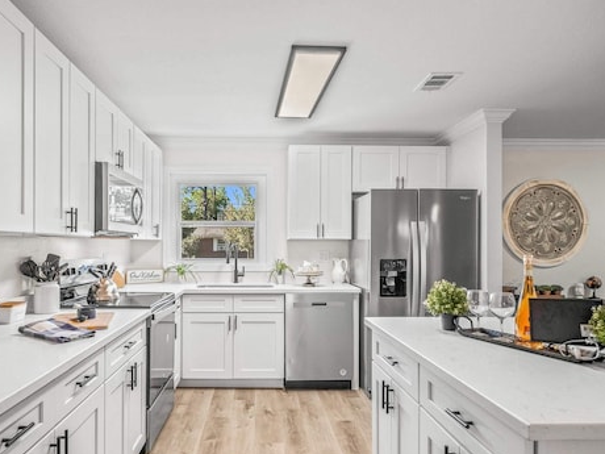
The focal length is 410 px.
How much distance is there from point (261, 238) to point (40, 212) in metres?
2.74

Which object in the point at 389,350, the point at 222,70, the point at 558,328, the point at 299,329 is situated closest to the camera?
the point at 558,328

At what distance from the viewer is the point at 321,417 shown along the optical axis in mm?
3031

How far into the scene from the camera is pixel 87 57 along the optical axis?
237 centimetres

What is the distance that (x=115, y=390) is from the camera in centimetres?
180

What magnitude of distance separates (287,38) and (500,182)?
7.82 ft

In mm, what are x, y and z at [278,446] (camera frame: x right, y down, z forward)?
(-162, 1409, 2533)

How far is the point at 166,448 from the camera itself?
7.96 feet

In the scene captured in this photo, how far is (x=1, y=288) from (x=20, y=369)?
1.10 meters

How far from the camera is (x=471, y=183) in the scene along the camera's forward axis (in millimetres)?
3920

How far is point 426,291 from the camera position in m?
3.60

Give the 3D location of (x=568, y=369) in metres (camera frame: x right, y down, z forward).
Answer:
(0.80, 0.44, 1.32)

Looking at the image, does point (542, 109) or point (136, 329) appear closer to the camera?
point (136, 329)

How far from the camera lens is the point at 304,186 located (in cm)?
412

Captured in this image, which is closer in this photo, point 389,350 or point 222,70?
point 389,350

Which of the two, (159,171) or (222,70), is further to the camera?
(159,171)

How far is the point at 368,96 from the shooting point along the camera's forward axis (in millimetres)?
3242

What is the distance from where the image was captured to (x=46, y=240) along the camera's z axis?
2.46 metres

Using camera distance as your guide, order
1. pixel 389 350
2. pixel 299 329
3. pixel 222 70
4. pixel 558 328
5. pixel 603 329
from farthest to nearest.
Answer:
pixel 299 329 → pixel 222 70 → pixel 389 350 → pixel 558 328 → pixel 603 329

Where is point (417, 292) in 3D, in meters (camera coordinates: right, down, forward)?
(0.97, 0.57, 3.60)

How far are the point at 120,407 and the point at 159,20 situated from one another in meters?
1.93

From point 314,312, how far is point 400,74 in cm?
203

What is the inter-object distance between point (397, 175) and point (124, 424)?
3313 millimetres
